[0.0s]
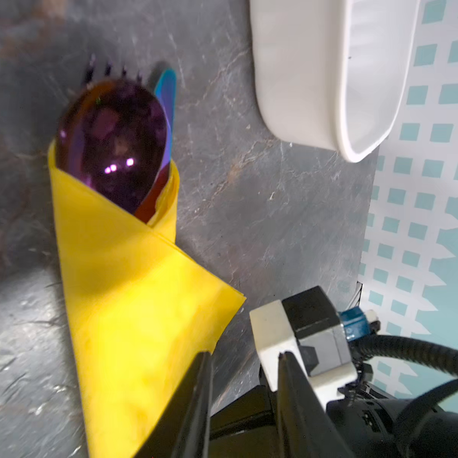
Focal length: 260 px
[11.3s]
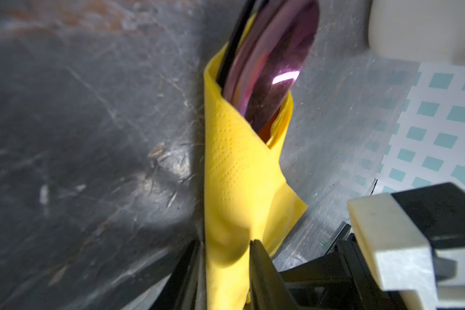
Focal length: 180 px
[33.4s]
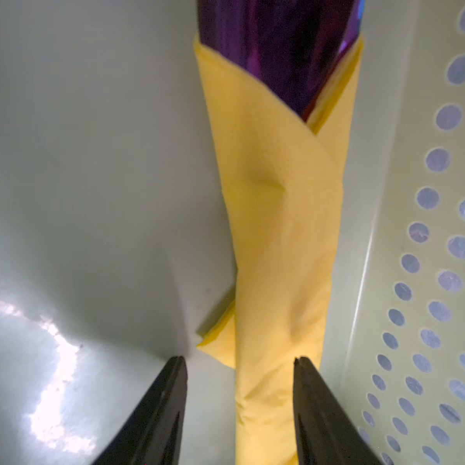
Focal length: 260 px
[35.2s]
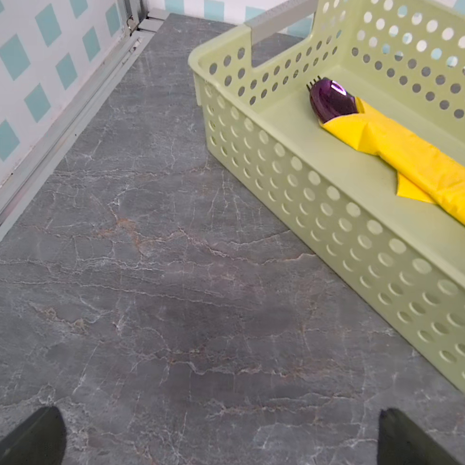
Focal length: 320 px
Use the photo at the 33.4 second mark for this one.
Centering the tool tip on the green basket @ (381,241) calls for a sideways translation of 7 centimetres right.
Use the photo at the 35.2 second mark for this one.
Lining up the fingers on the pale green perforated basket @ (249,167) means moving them 3 centimetres right and 3 centimetres up.
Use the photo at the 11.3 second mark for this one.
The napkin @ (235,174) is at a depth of 7 centimetres.
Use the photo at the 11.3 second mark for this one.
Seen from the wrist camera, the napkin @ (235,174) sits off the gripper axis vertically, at 5 centimetres up.
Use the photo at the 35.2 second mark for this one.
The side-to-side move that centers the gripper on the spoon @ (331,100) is 11 centimetres right.
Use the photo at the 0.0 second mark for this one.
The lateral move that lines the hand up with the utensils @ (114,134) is 5 centimetres left.
